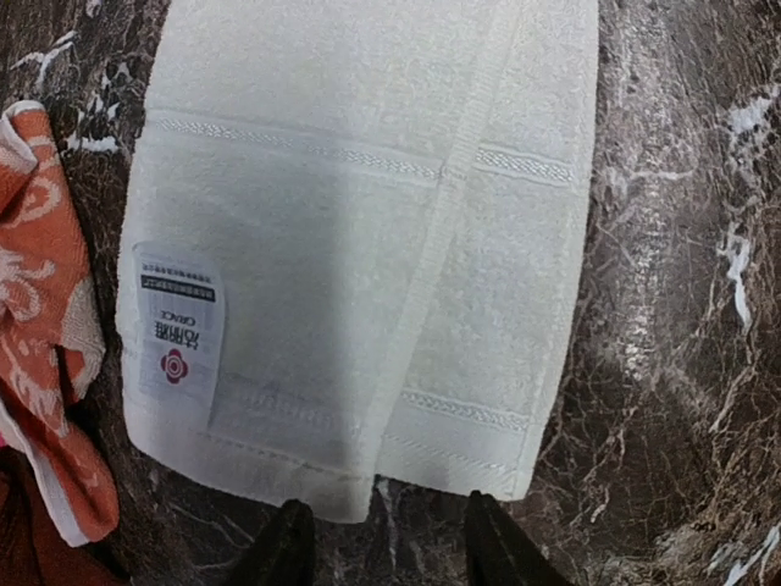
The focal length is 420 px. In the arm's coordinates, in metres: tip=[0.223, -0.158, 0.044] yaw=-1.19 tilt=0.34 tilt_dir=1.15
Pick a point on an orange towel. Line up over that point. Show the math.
Orange towel: pixel (50, 330)
Going straight down, the gripper lands at: (414, 449)
Offset right in the picture ≈ -0.132 m
Offset up in the picture ≈ 0.037 m
Picture right, in the arm's axes = (cos(yaw), sin(yaw)) = (cos(-1.19), sin(-1.19)) = (0.372, -0.928)
Picture up, in the arm's axes = (-sin(yaw), cos(yaw)) = (0.928, 0.372)
Move = offset right × picture right + offset up × picture up = -0.132 × (0.372, -0.928) + 0.037 × (0.928, 0.372) = (-0.015, 0.136) m
Goal = tip + move = (0.223, -0.158) + (-0.015, 0.136) = (0.208, -0.022) m
Length of the move = √((-0.015)² + 0.136²) = 0.137 m
Lined up before the move (within 0.02 m)? 0.137 ≥ 0.02, so no
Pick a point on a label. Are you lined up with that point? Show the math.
Label: pixel (179, 289)
Going straight down, the gripper lands at: (414, 449)
Offset right in the picture ≈ -0.067 m
Offset up in the picture ≈ 0.051 m
Picture right, in the arm's axes = (cos(yaw), sin(yaw)) = (cos(-1.19), sin(-1.19)) = (0.372, -0.928)
Picture up, in the arm's axes = (-sin(yaw), cos(yaw)) = (0.928, 0.372)
Move = offset right × picture right + offset up × picture up = -0.067 × (0.372, -0.928) + 0.051 × (0.928, 0.372) = (0.022, 0.081) m
Goal = tip + move = (0.223, -0.158) + (0.022, 0.081) = (0.245, -0.077) m
Length of the move = √(0.022² + 0.081²) = 0.084 m
Lined up (within 0.02 m)? 0.084 ≥ 0.02, so no
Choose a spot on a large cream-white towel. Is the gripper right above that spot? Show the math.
Large cream-white towel: pixel (375, 164)
Going straight down, the gripper lands at: (414, 449)
Offset right in the picture ≈ -0.009 m
Offset up in the picture ≈ 0.084 m
Picture right, in the arm's axes = (cos(yaw), sin(yaw)) = (cos(-1.19), sin(-1.19)) = (0.372, -0.928)
Picture up, in the arm's axes = (-sin(yaw), cos(yaw)) = (0.928, 0.372)
Move = offset right × picture right + offset up × picture up = -0.009 × (0.372, -0.928) + 0.084 × (0.928, 0.372) = (0.075, 0.040) m
Goal = tip + move = (0.223, -0.158) + (0.075, 0.040) = (0.298, -0.118) m
Length of the move = √(0.075² + 0.040²) = 0.085 m
Lined up (within 0.02 m)? 0.085 ≥ 0.02, so no
